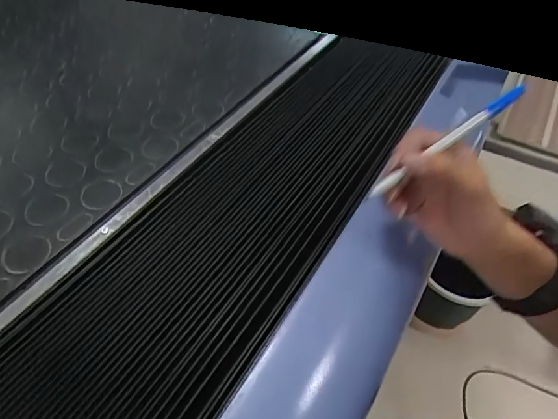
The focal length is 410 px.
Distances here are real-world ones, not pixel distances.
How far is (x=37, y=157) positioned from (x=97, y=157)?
68mm

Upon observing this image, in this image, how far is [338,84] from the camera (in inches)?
23.70

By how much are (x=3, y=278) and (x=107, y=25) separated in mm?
516

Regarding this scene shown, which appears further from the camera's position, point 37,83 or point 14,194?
point 37,83

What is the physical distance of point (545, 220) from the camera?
40.6cm

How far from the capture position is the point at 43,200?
398 millimetres

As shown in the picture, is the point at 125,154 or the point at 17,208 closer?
the point at 17,208

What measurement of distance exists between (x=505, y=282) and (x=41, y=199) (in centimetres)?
44.5

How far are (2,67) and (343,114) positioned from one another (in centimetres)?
50.3

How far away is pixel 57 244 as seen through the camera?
0.364 meters

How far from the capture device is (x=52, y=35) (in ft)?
1.933

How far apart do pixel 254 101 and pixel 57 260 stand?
1.007 feet

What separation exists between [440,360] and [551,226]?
101.7cm

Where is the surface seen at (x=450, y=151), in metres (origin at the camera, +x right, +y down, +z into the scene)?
(0.139, -0.047, 0.344)

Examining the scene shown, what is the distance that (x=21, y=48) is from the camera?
58.5 centimetres

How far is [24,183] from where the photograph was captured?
41.1 cm

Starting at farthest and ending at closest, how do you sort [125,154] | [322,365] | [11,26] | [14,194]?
[11,26], [125,154], [14,194], [322,365]

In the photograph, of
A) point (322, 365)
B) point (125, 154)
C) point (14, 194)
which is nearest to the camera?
point (322, 365)

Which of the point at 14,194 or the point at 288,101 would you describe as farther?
the point at 288,101

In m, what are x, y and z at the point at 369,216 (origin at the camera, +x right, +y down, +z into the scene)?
(0.085, 0.006, 0.393)

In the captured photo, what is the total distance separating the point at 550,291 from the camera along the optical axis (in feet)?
1.265

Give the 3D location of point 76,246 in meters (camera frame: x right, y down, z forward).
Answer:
(-0.185, 0.033, 0.365)

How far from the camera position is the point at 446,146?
1.140 ft
